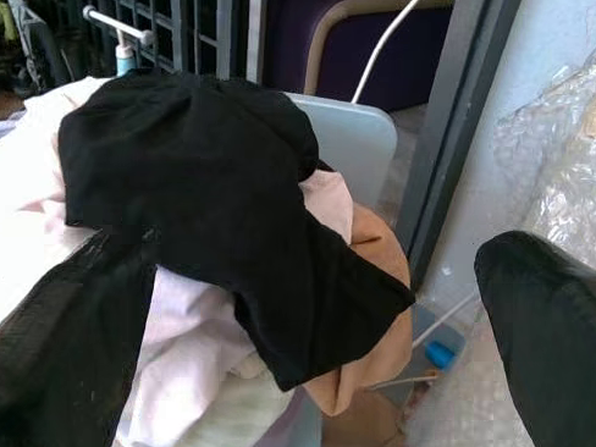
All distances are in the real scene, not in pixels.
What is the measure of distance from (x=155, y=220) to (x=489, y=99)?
2.548 ft

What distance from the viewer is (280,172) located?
0.896 feet

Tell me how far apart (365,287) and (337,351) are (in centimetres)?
4.7

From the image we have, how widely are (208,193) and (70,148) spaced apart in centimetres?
9.3

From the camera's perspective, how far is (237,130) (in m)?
0.29

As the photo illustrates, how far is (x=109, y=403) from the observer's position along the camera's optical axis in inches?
3.16

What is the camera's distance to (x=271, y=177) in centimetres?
26.9

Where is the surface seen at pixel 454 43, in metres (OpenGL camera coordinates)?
(0.259, 0.299, -0.836)

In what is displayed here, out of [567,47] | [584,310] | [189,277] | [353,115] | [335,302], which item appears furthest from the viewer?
[567,47]

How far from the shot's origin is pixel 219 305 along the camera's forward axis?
0.879ft

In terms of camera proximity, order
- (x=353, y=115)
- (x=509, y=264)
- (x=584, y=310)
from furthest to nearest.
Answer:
1. (x=353, y=115)
2. (x=509, y=264)
3. (x=584, y=310)

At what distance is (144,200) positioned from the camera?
25.2cm

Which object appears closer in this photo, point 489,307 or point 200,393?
point 489,307

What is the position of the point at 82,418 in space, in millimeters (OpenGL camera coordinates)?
(-31, -28, -70)

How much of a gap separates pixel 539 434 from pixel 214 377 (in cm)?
21.6

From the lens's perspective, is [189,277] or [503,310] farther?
[189,277]

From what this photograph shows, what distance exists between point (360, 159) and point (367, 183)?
0.102 feet

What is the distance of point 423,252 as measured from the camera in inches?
41.75

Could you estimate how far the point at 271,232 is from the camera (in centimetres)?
25.8

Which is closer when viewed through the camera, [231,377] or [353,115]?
[231,377]

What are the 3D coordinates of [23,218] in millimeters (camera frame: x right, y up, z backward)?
(-154, 3, -273)

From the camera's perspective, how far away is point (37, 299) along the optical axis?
2.68 inches

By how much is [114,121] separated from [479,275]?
0.25 m
